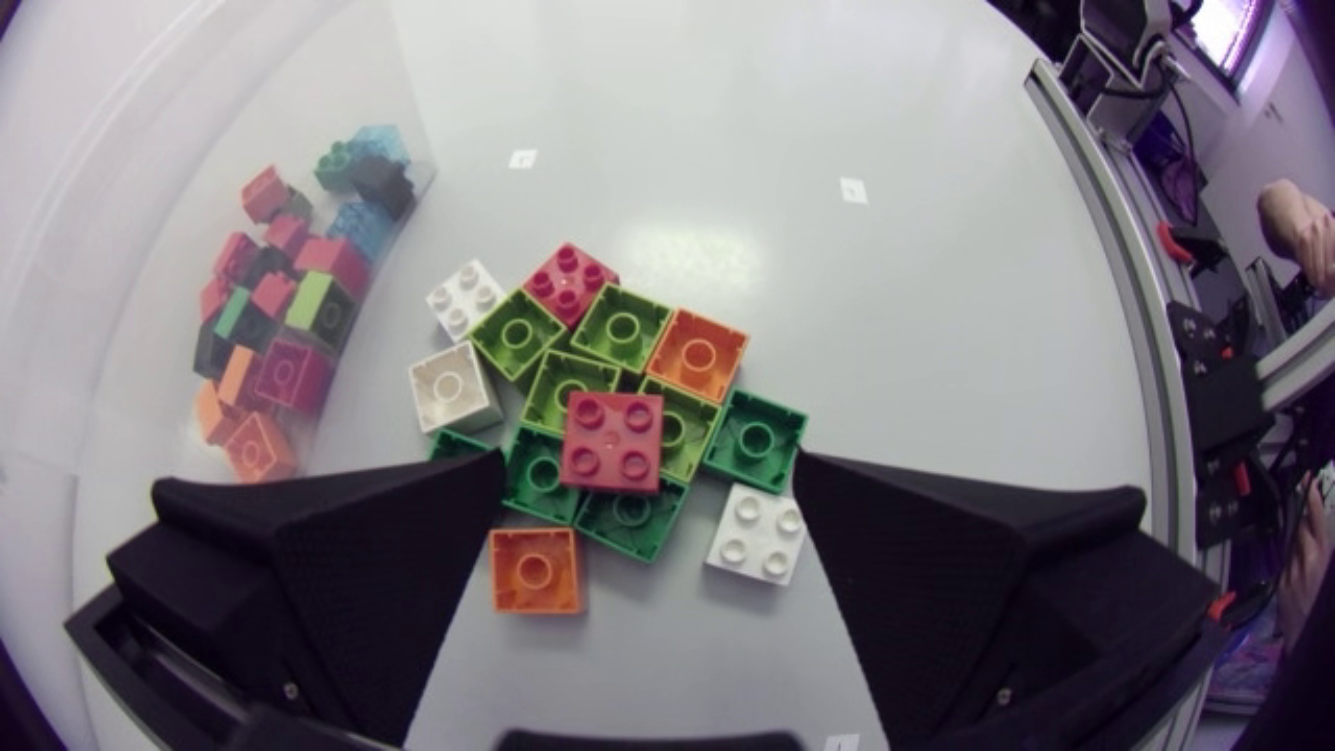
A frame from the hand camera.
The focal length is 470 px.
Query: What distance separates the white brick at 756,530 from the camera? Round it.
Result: 0.16 m.
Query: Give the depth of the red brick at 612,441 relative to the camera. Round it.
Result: 0.15 m.
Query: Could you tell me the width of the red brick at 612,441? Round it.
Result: 0.03 m.
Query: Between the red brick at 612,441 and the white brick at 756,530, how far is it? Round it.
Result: 0.06 m.
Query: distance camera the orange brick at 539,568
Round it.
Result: 0.16 m.
